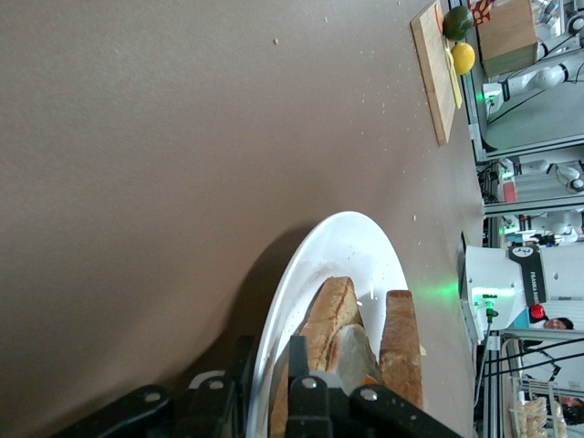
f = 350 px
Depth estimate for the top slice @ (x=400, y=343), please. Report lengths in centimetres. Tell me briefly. About 18.2 centimeters from the camera.
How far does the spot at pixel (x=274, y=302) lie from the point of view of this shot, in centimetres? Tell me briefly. Looks like 14.6 centimeters.
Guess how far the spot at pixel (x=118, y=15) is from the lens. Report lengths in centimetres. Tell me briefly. It's 13.9 centimeters away.
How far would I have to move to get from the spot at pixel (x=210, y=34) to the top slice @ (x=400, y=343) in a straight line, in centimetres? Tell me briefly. Just about 18.8 centimeters.
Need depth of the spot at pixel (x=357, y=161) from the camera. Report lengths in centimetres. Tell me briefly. Somewhere near 33.1 centimeters.
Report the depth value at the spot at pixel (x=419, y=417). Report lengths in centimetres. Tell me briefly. 9.8 centimeters or so.
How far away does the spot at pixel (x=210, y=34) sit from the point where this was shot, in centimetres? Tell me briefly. I'd say 18.3 centimeters.
